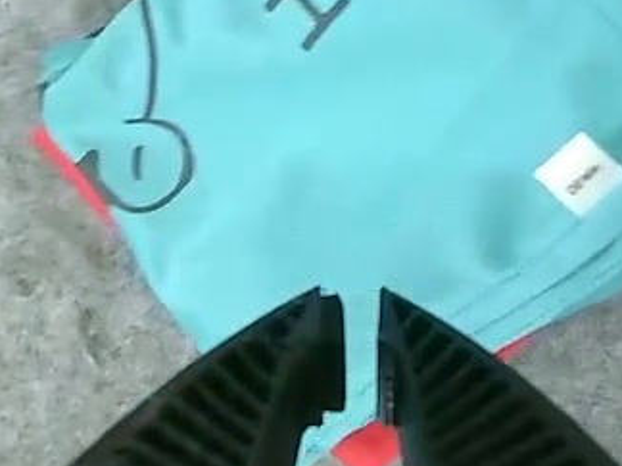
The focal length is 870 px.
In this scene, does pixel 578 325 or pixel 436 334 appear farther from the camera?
pixel 578 325

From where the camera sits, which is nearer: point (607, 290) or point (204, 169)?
point (607, 290)

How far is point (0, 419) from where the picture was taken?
30.7cm

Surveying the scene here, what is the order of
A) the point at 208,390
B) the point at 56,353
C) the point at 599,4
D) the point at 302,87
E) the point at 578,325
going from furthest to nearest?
1. the point at 56,353
2. the point at 578,325
3. the point at 302,87
4. the point at 599,4
5. the point at 208,390

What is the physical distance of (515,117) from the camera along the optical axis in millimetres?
198

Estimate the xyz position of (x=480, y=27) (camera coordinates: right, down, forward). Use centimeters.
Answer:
(3.9, -4.8, 19.9)

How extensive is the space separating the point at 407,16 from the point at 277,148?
0.163 feet

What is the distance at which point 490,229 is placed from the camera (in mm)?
206

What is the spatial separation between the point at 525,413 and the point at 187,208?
0.156 metres

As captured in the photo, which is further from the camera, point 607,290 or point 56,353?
point 56,353

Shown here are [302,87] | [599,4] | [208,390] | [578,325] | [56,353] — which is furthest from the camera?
[56,353]

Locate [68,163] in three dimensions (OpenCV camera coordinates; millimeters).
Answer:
(-72, -21, 268)

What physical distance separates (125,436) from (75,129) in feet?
0.516

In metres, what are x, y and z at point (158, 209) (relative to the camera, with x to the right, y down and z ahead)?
(-0.042, -0.007, 0.248)

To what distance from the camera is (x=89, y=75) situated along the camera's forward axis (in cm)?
23.7

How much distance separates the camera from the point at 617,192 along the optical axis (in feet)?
0.615

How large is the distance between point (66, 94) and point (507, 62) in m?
0.118

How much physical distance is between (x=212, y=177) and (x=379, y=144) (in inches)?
1.95

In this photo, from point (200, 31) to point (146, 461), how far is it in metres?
0.149

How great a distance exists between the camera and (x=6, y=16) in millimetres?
278

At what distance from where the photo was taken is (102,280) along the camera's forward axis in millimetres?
288

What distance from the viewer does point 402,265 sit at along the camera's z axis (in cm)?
22.0

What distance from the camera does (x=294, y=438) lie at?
0.117m
